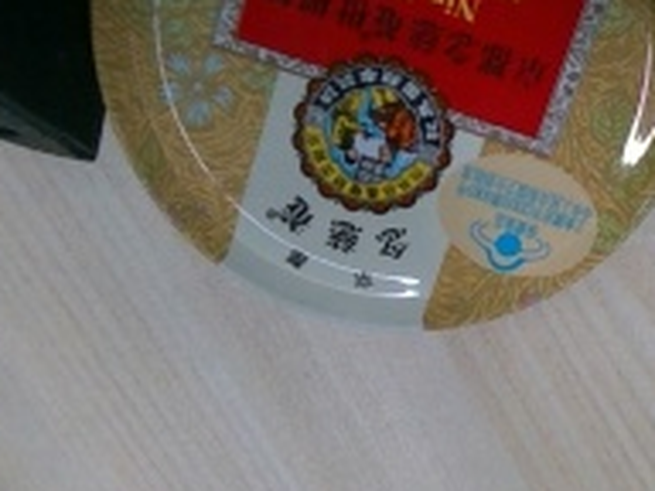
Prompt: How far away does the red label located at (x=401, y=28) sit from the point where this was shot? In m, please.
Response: approximately 0.081 meters

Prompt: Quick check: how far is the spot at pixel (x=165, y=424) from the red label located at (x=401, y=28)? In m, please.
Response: approximately 0.078 meters

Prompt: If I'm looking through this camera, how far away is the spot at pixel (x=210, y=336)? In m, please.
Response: approximately 0.123 meters

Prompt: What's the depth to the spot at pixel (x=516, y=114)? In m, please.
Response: approximately 0.081 meters

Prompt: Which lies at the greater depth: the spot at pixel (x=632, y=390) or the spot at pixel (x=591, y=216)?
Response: the spot at pixel (x=632, y=390)

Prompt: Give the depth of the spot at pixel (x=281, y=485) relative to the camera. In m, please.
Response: approximately 0.129 meters

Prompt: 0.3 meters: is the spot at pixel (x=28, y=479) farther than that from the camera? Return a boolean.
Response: false

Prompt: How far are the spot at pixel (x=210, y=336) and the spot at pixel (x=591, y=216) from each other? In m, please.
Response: approximately 0.065 meters

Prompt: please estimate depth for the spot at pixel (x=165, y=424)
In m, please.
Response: approximately 0.129 meters

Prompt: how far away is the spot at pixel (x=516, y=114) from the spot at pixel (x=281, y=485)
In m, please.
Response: approximately 0.077 meters

